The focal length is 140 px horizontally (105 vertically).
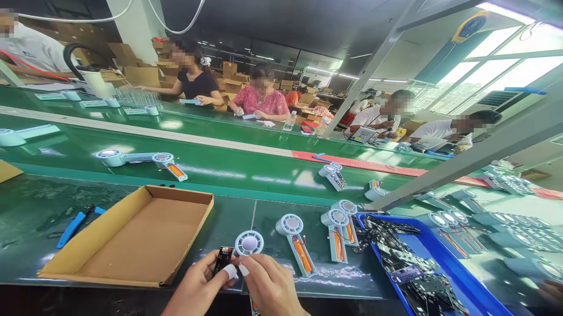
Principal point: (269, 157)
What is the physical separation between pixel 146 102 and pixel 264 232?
1277 mm

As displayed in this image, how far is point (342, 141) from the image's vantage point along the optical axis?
3.516 ft

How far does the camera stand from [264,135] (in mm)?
1389

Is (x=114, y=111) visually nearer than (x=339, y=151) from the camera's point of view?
Yes

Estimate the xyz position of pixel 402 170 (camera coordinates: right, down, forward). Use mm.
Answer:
(837, 105, 873)

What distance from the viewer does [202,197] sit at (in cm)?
37.0

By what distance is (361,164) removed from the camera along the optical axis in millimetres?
829

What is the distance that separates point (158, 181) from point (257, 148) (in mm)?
444

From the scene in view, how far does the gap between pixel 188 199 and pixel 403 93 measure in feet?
6.236

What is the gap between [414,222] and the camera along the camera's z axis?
0.486 meters

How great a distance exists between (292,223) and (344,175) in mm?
585

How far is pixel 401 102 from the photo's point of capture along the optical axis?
133.5 centimetres

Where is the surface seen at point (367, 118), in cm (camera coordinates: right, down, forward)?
(96.9, -53.1, 137.5)

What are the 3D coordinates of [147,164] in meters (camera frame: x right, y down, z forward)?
(-0.466, 0.033, 0.527)

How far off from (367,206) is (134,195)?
2.413ft

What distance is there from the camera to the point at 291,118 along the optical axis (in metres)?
1.109

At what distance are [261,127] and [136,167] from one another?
30.89 inches

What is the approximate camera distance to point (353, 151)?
1.259m

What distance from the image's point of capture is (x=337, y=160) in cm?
79.8
